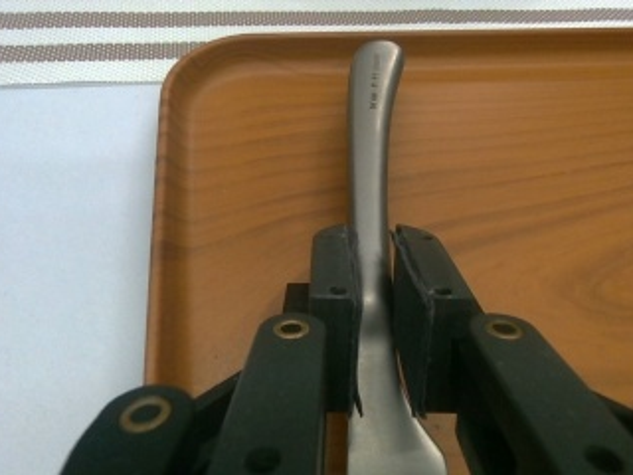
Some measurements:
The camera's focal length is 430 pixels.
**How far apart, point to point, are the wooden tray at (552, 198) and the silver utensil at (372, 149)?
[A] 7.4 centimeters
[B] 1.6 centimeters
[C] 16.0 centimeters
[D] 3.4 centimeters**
A

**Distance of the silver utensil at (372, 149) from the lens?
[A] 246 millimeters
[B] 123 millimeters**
B

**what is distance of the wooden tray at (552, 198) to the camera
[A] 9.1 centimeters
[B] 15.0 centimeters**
B

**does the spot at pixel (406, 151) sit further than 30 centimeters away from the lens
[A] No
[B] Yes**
A

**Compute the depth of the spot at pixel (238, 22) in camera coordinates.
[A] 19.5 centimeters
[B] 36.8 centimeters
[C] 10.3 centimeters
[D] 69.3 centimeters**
A

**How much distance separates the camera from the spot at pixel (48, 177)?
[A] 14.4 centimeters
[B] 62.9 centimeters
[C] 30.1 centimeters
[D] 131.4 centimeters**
A

